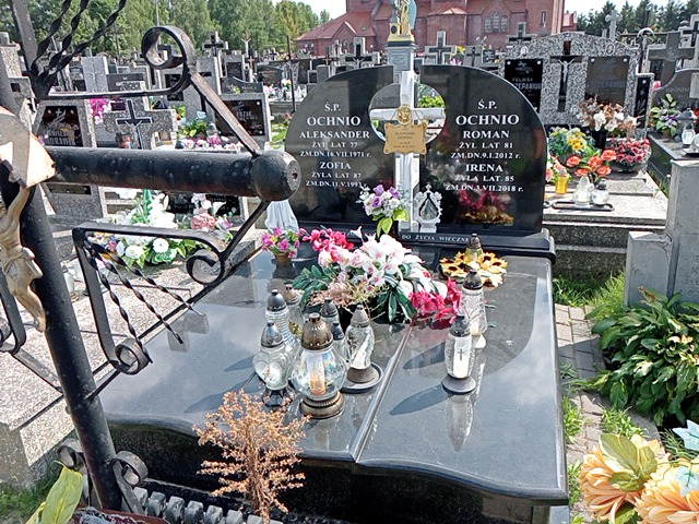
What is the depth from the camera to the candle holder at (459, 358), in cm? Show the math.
Edge pixels: (459, 313), (459, 394)
Real size parallel to the image plane: about 28.7 cm
Apparent size = 394 - 313 = 81 px
Focal length: about 560 px
Distance = focal length * real size / apparent size = 560 * 28.7 / 81 = 198.4 cm
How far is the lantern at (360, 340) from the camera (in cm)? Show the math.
Edge pixels: (358, 305), (362, 384)
Real size parallel to the image plane: about 28.1 cm
Apparent size = sqrt((362 - 358)^2 + (384 - 305)^2) = 79 px
Distance = focal length * real size / apparent size = 560 * 28.1 / 79 = 199.2 cm
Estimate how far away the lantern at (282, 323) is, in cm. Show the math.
Edge pixels: (273, 289), (293, 356)
Real size parallel to the image plane: about 25.6 cm
Apparent size = sqrt((293 - 273)^2 + (356 - 289)^2) = 70 px
Distance = focal length * real size / apparent size = 560 * 25.6 / 70 = 204.8 cm
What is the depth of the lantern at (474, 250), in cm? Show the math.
Edge pixels: (473, 233), (473, 262)
Real size parallel to the image plane: about 15.5 cm
Apparent size = 262 - 233 = 29 px
Distance = focal length * real size / apparent size = 560 * 15.5 / 29 = 299.3 cm
